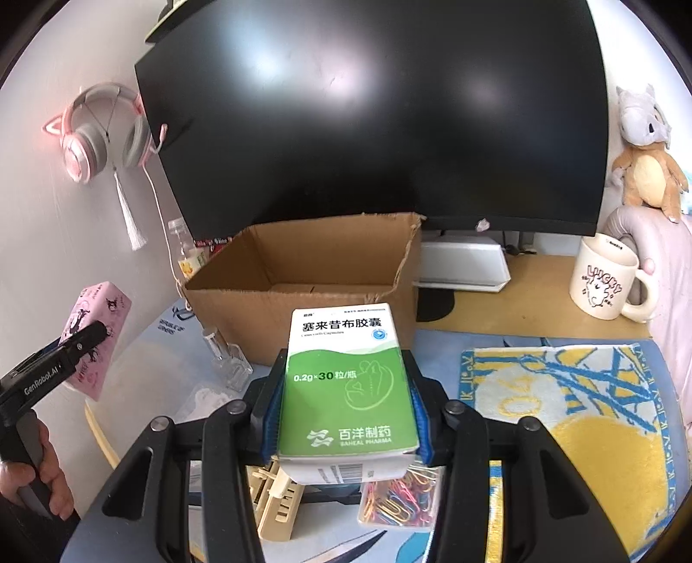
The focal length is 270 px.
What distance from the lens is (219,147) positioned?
0.289m

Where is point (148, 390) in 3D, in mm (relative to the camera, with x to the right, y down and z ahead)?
(-260, 136, 263)

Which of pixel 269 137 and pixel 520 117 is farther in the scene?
pixel 269 137

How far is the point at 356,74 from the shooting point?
203 mm

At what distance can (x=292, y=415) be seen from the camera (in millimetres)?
82

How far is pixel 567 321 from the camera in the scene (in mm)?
242

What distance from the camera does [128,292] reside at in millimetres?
384

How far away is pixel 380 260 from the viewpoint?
32.7 cm

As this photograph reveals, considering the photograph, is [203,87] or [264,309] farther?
[203,87]

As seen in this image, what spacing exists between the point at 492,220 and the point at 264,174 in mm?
281

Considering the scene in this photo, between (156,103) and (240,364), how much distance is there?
39.7 centimetres

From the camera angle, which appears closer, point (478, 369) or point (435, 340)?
point (478, 369)

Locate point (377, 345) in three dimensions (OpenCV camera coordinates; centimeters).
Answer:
(1.3, 2.3, 10.4)

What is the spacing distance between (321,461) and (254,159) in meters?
0.327

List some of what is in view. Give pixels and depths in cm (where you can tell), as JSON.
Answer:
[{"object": "yellow-blue towel", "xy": [562, 402]}, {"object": "beige clip", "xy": [276, 503], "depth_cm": 12.5}, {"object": "black monitor", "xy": [380, 112], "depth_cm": 22.7}, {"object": "clear glass bottle", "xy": [227, 354]}, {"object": "cardboard box", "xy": [302, 277], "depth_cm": 38.1}, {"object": "mug", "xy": [606, 277]}]

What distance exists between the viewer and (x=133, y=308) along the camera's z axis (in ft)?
1.297

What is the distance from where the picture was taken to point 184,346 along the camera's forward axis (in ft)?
1.086

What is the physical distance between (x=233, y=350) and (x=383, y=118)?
283 mm
